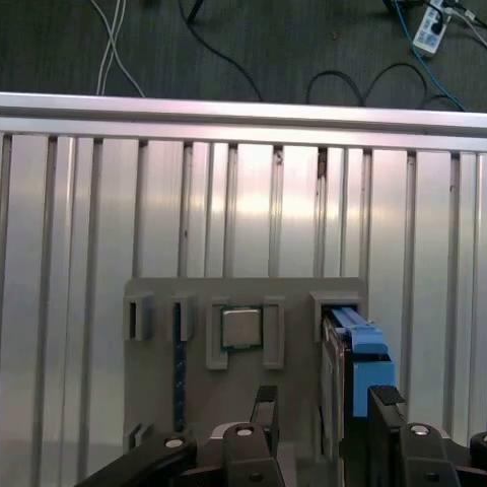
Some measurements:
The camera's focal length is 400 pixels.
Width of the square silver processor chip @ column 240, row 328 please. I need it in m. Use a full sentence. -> Edge to edge, the square silver processor chip @ column 240, row 328 spans 0.032 metres.
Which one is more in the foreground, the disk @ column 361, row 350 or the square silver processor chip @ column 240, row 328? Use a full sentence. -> Comparing the disk @ column 361, row 350 and the square silver processor chip @ column 240, row 328, the smaller distance from the camera belongs to the disk.
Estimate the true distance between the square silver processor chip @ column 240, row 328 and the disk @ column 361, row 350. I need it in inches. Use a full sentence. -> Between the square silver processor chip @ column 240, row 328 and the disk @ column 361, row 350, the distance is 6.5 inches.
